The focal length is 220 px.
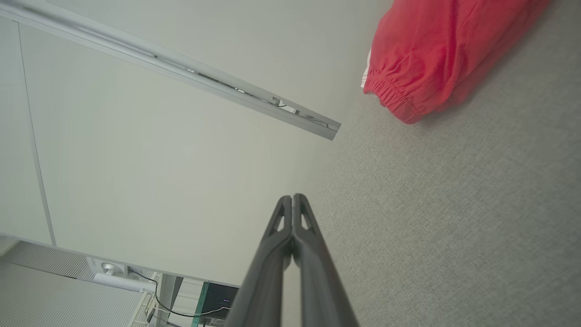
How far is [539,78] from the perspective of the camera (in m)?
0.153

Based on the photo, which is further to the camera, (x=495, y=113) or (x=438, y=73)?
(x=438, y=73)

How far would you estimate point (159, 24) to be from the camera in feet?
2.072

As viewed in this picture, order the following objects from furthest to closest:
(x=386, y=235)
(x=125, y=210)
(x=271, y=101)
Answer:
(x=125, y=210) → (x=271, y=101) → (x=386, y=235)

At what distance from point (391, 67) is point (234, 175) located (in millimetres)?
708

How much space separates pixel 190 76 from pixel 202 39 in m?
0.116

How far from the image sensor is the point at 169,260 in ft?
3.510

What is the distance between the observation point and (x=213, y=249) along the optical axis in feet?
3.426

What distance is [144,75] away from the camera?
688 millimetres

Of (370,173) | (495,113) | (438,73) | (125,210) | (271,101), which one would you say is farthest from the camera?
(125,210)

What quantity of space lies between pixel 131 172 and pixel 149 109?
0.889 ft

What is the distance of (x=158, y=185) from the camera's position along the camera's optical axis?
88.0 cm

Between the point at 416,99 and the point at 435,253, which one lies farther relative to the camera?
the point at 416,99

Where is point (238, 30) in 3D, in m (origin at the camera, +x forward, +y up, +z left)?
(0.652, 0.442, 0.154)

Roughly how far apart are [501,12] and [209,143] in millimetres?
791

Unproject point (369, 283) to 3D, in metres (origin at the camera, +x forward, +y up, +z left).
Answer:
(0.248, -0.114, -0.088)

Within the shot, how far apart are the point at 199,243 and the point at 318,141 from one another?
707 millimetres

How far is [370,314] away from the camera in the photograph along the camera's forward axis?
23.5 centimetres

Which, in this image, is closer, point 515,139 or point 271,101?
point 515,139

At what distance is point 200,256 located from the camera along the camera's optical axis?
1065 mm

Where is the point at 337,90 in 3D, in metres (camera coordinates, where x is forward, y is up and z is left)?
(0.728, 0.296, -0.151)

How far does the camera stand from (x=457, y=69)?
0.643ft

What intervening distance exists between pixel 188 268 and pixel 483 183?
1212 mm
